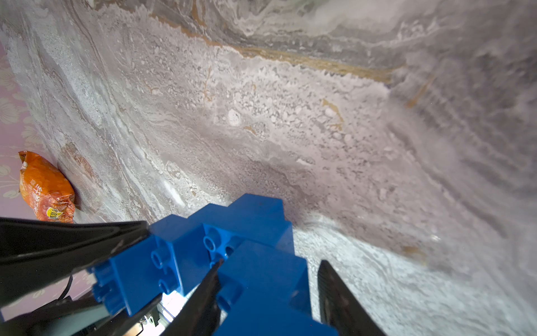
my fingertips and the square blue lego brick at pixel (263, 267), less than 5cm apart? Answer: yes
